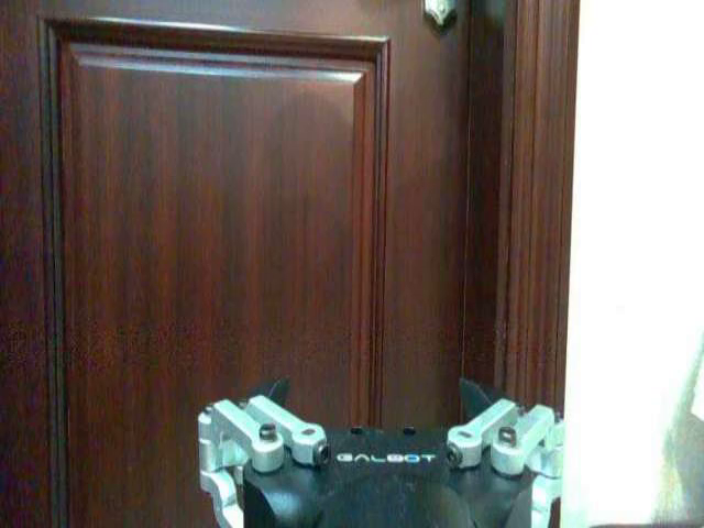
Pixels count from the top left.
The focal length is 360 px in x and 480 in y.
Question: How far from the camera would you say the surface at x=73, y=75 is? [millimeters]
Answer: Around 446 mm

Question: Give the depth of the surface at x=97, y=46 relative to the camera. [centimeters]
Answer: Around 44.8 cm

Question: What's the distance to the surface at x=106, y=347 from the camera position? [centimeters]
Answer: Around 46.3 cm

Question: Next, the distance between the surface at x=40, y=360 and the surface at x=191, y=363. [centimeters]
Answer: Around 18.8 cm

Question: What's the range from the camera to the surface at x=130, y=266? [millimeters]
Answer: Around 461 mm

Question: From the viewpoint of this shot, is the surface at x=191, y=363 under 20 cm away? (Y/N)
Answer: N

